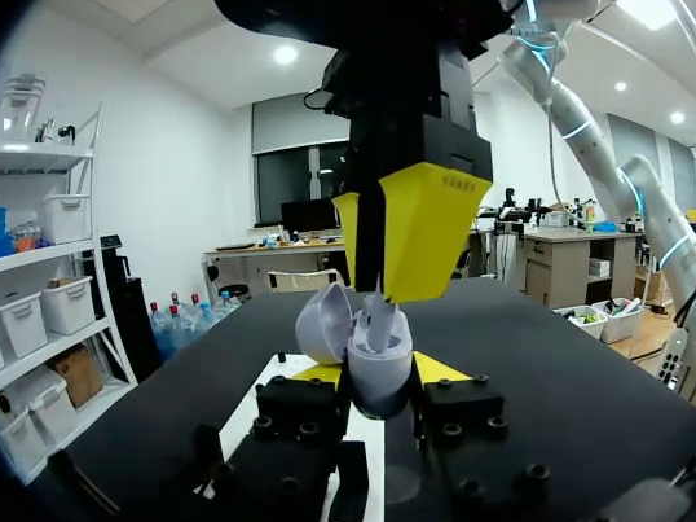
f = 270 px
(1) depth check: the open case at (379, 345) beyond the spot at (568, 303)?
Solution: no
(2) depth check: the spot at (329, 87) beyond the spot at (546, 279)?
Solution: no
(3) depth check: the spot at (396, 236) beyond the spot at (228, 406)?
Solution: no
